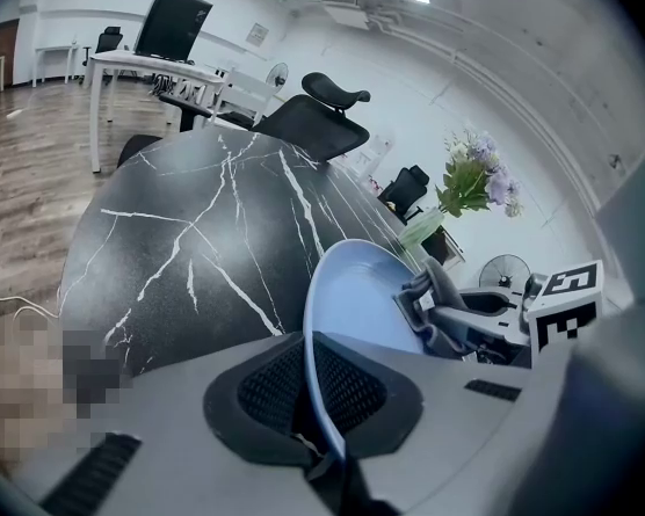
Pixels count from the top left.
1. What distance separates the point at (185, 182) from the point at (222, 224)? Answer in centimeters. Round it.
7
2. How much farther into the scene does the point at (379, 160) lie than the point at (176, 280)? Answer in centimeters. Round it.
241
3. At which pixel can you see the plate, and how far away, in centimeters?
(356, 296), 18 cm
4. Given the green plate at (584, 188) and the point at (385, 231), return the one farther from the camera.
Can't see any green plate.
